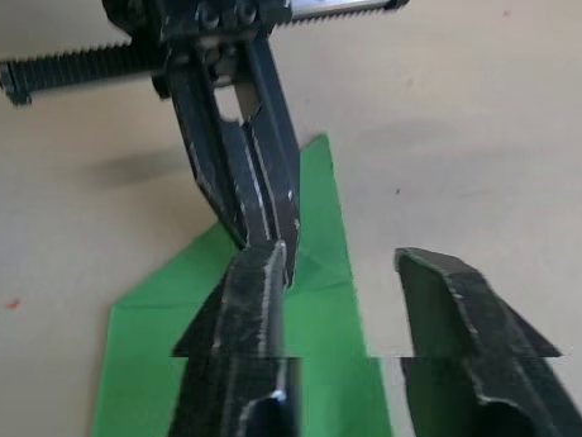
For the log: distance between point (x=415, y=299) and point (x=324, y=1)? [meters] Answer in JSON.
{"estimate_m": 0.089}
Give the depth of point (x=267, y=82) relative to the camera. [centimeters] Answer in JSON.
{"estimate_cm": 14.4}
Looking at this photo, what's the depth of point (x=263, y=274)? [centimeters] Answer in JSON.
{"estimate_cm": 8.0}
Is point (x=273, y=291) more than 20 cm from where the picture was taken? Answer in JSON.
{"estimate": false}
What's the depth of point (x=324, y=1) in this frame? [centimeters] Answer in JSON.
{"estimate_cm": 13.6}
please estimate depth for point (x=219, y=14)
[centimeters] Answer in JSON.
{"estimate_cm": 12.8}
